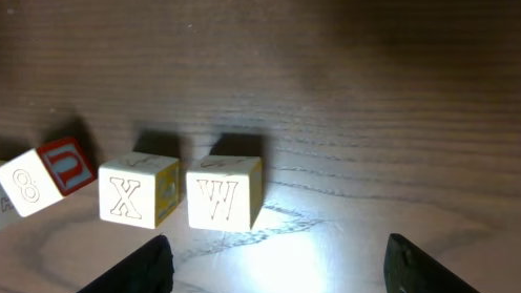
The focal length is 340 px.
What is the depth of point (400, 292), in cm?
8.3
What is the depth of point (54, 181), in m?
0.17
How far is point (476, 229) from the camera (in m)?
0.17
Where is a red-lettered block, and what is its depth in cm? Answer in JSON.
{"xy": [48, 172], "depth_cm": 17.5}
